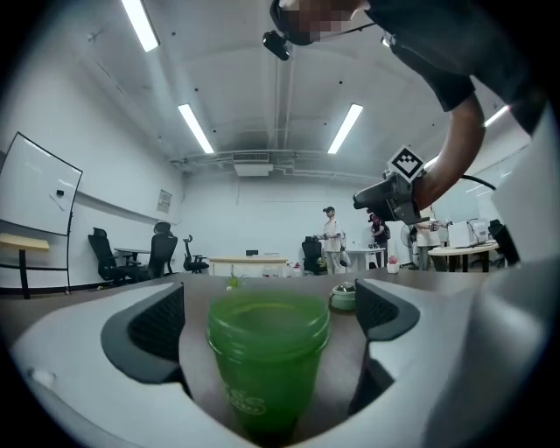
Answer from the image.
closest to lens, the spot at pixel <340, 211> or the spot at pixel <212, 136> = The spot at pixel <212, 136>.
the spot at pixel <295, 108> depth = 219 centimetres.
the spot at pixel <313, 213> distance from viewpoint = 359 centimetres.
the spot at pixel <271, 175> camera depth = 374 centimetres.
